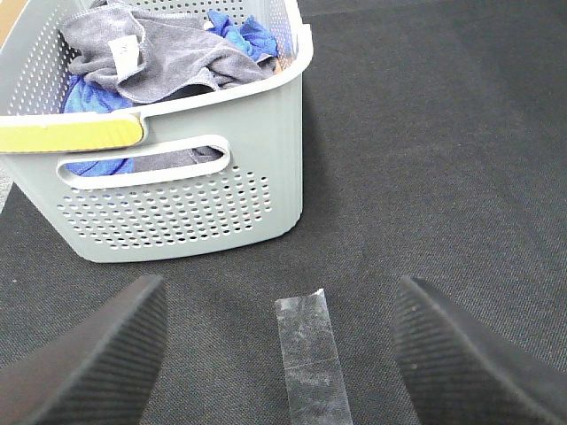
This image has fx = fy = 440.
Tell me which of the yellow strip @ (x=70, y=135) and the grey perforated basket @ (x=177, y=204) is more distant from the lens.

grey perforated basket

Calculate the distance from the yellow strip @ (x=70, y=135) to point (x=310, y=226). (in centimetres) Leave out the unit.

24.2

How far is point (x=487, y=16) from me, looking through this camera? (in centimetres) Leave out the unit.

67.1

